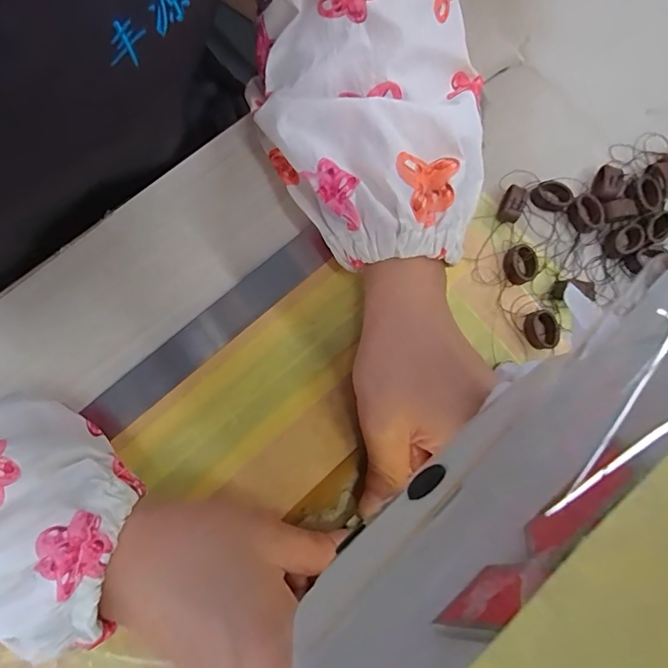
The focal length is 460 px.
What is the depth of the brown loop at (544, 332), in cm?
25.2
